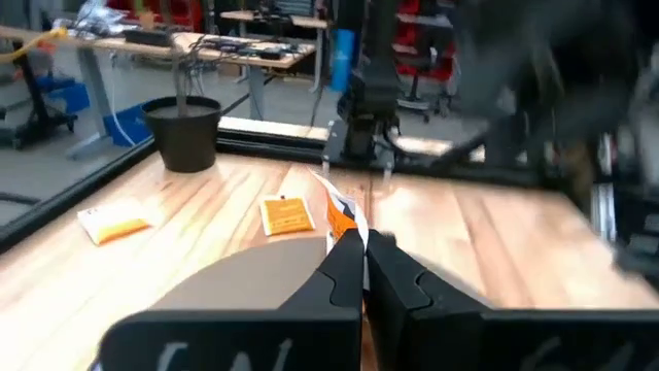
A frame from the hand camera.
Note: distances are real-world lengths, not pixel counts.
Operator: Distance, the point at 527,281 to the point at 290,281? Use a full sentence.
Robot: The distance of the point at 527,281 from the point at 290,281 is about 272 millimeters.
Operator: How far off is the point at 358,137 from the point at 98,256? Use a full sentence.
Robot: The straight-line distance between the point at 98,256 and the point at 358,137 is 399 millimeters.
Operator: Nearer to camera: the point at 98,256, or the point at 358,137? Use a full sentence.
Robot: The nearer to the camera, of the point at 98,256 and the point at 358,137, is the point at 98,256.
Operator: Distance of the point at 178,103 from the lens? Use a full sentence.
Robot: By my estimate, the point at 178,103 is 518 millimeters from the camera.
Operator: Tell which is farther away: the point at 527,281 or the point at 99,161. Use a full sentence.
Robot: Seen from the camera, of the point at 527,281 and the point at 99,161 the further one is the point at 99,161.
Operator: How far back from the lens is the point at 621,25? Use a full sentence.
Robot: Seen from the camera, the point at 621,25 lies at a depth of 149 millimeters.
